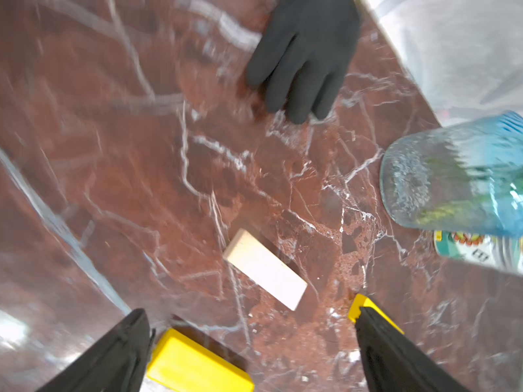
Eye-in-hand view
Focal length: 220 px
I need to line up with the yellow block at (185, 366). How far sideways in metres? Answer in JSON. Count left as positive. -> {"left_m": 0.053}
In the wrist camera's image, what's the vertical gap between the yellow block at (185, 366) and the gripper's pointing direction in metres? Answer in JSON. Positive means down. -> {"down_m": 0.103}
